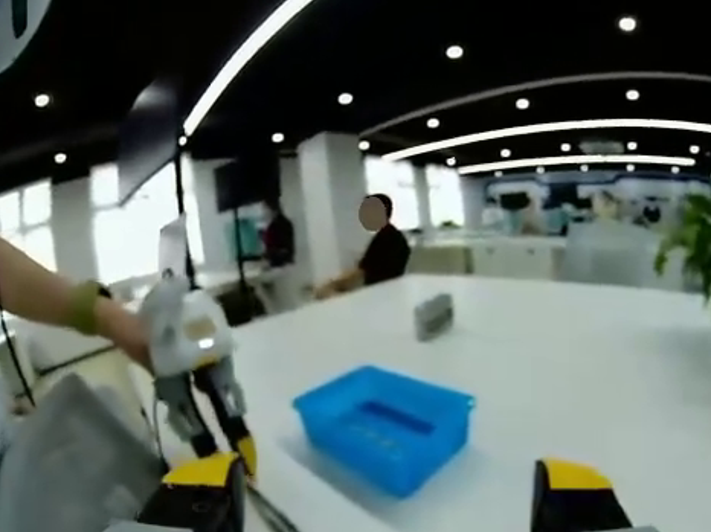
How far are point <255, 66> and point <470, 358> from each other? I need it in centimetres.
327.8 cm
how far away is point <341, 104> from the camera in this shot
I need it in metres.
3.724 m
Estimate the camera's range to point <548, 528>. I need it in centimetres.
7.2 cm
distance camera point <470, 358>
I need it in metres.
0.497 m
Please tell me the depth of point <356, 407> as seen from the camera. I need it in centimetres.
38.9 cm
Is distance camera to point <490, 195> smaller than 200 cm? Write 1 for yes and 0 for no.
0
